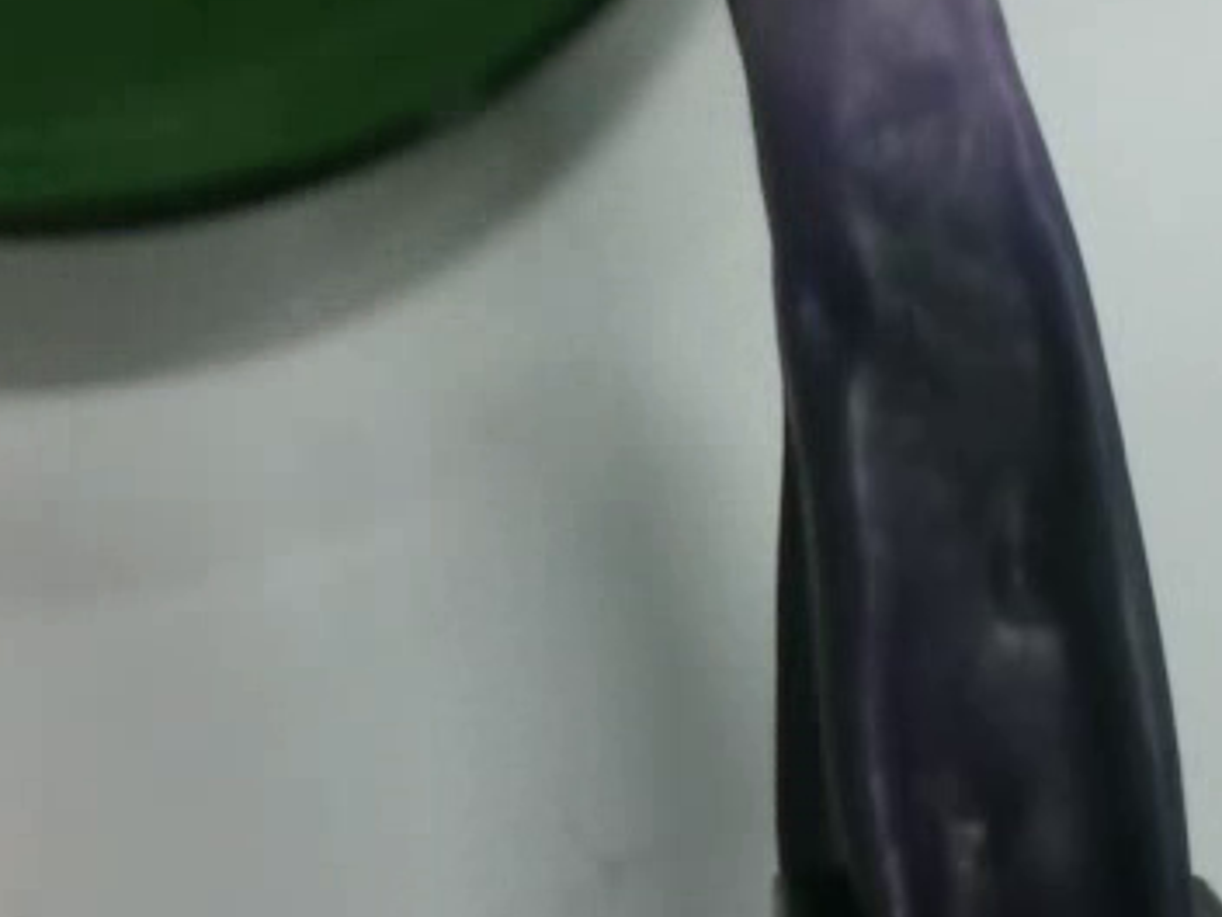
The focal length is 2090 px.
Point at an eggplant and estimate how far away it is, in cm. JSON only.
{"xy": [987, 647], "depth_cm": 16.1}
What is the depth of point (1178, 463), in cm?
30.4
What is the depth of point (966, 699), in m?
0.159
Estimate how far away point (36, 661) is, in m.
0.305
